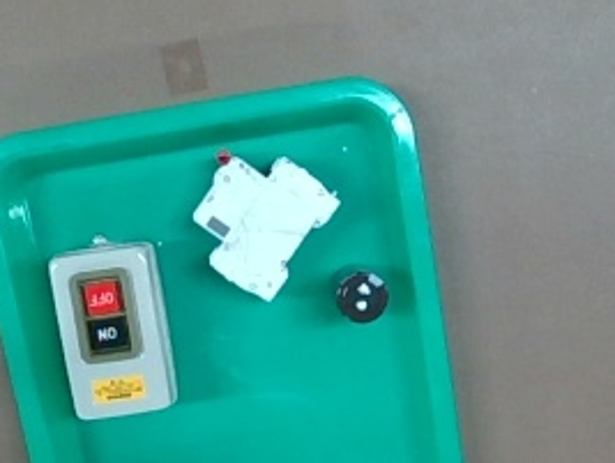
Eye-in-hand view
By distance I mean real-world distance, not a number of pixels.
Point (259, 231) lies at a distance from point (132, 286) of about 8.0 cm.
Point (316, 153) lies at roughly 56.1 cm from the camera.
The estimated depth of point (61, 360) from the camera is 54.8 cm.
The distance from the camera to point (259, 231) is 52.8 cm.
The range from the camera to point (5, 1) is 55.1 cm.
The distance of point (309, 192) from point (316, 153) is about 4.2 cm.
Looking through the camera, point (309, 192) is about 52.8 cm away.
